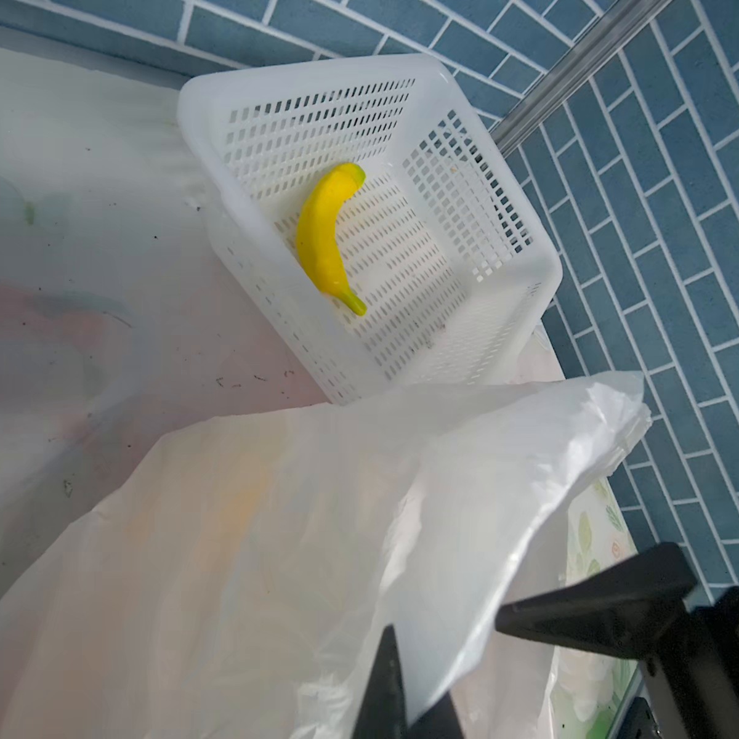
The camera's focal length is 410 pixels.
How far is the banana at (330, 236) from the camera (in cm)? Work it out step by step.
True size ≈ 11.6 cm
Edge pixels: (330, 170), (331, 295)
Apparent size = √((331 - 330)² + (295 - 170)²) = 125 px
Distance from the camera = focal length × true size / apparent size = 410 × 11.6 / 125 = 38.0 cm
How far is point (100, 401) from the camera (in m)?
0.26
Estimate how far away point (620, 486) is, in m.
0.69
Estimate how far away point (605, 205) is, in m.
0.60
